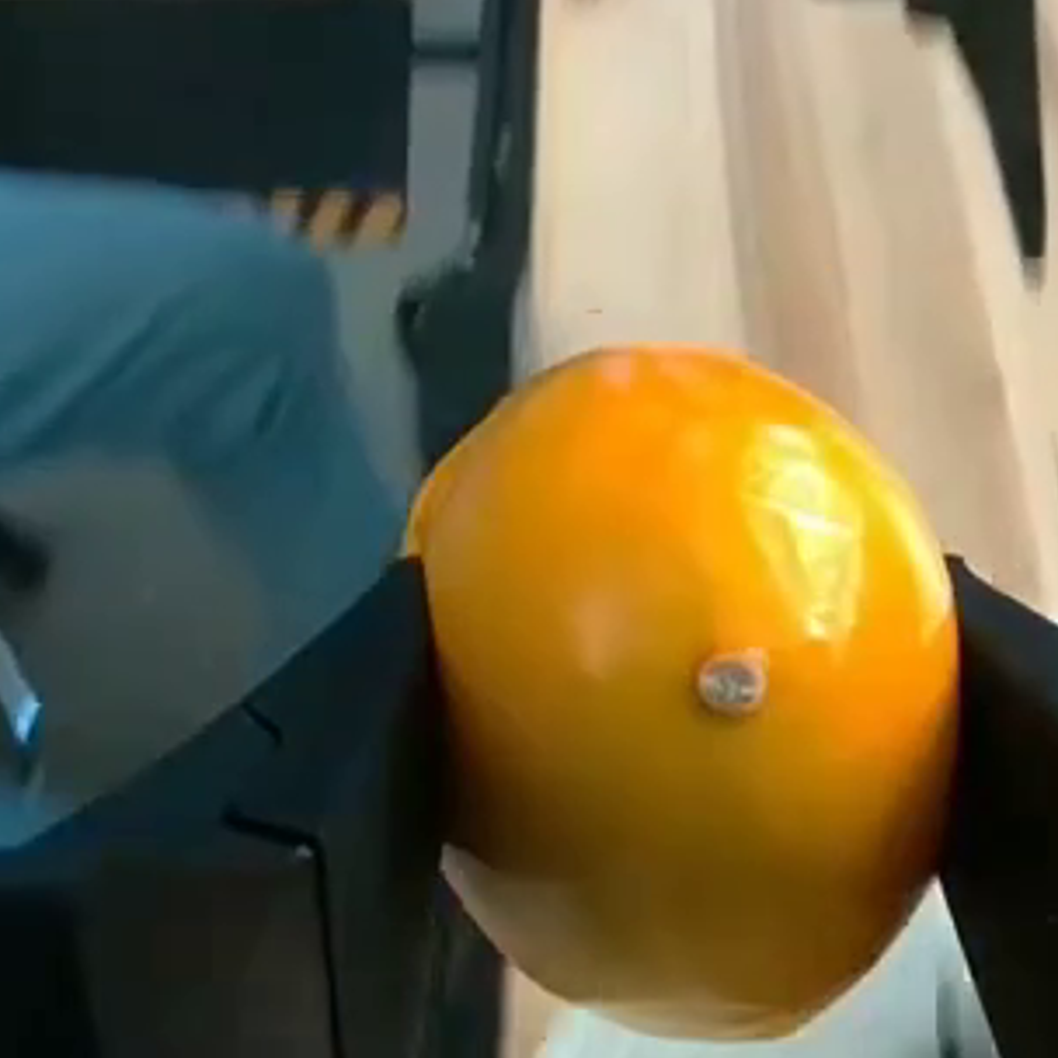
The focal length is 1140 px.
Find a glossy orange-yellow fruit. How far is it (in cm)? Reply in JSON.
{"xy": [676, 544], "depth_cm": 8.1}
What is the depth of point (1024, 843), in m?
0.08
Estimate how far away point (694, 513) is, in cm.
8.2
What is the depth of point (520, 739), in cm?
8.3
